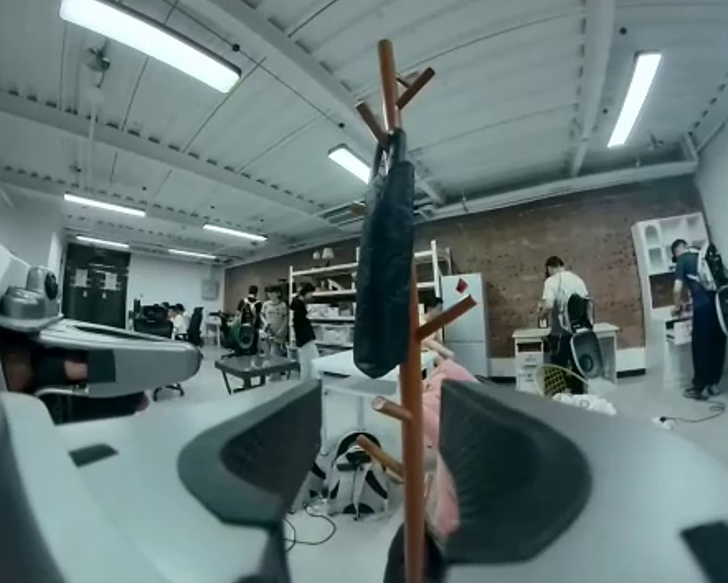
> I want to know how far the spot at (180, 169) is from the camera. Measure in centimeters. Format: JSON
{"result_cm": 214}
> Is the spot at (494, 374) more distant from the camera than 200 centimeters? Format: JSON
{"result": true}
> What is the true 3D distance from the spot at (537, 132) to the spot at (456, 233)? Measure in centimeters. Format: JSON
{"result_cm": 169}
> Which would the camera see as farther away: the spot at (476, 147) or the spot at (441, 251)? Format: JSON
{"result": "spot at (441, 251)"}
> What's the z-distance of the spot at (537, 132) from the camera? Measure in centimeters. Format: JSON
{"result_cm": 183}
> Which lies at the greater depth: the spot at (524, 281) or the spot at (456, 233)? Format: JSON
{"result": "spot at (456, 233)"}
